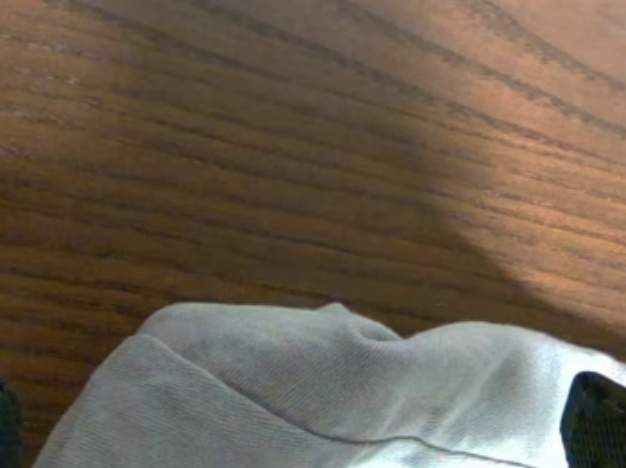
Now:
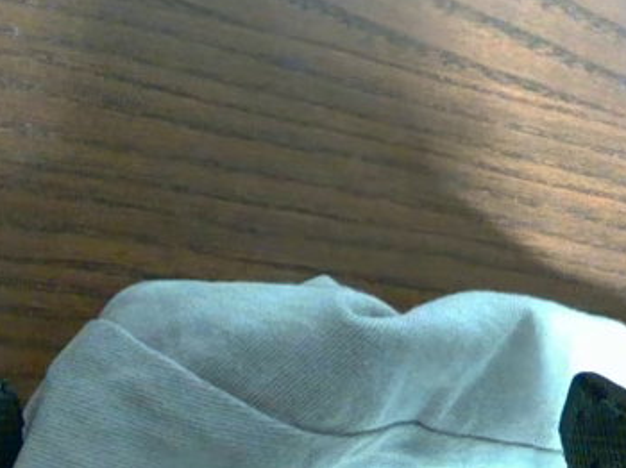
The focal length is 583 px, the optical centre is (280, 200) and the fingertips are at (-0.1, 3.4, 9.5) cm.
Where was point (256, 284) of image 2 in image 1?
[276, 308]
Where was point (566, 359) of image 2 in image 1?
[554, 385]
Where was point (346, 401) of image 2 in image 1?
[352, 412]
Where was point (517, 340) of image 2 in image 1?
[508, 367]
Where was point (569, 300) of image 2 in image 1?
[559, 333]
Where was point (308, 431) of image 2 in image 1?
[319, 436]
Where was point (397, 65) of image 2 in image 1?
[407, 113]
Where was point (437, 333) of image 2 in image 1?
[435, 357]
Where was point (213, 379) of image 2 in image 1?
[239, 387]
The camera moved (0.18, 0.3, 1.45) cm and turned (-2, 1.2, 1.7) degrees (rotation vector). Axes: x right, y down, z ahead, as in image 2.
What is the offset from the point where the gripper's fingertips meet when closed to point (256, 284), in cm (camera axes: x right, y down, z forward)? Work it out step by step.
In image 1: (276, 308)
Lens distortion: small, but the point shifts too little to triangulate reliably
Depth by eye ≈ 11.5 cm
Right of the camera = (x - centre x) * depth / focal length = (256 - 280) * 11.5 / 583 = -0.5 cm
Down from the camera = (y - centre y) * depth / focal length = (284 - 200) * 11.5 / 583 = 1.7 cm
From the fingertips = (right, down, depth) - fingertips = (-0.5, 1.7, 11.5) - (-0.1, 3.4, 9.5) = (-0.4, -1.7, 2.0) cm
Between the fingers? no
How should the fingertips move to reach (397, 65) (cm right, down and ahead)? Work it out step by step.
In image 1: (407, 113)
Lens distortion: small
Without the rotation = (407, 113) rotated by (2, -1.2, -1.7) degrees = (392, 89)
Parallax in y = 89 - 65 = 24 px
Pixels from centre = 89 - 200 = -111 px
Depth = (focal length * move down - pixels from centre * move ahead) / parallax = (583 * 0.3 - (-111) * 1.45) / 24 = (174.9 - (-160.95)) / 24 = 335.85 / 24 = 14.0 cm
Right of the camera = (x - centre x) * depth / focal length = (397 - 280) * 14.0 / 583 = 2.8 cm
Down from the camera = (y - centre y) * depth / focal length = (65 - 200) * 14.0 / 583 = -3.2 cm
From the fingertips = (right, down, depth) - fingertips = (2.8, -3.2, 14.0) - (-0.1, 3.4, 9.5) = (2.9, -6.6, 4.5) cm
Between the fingers? no
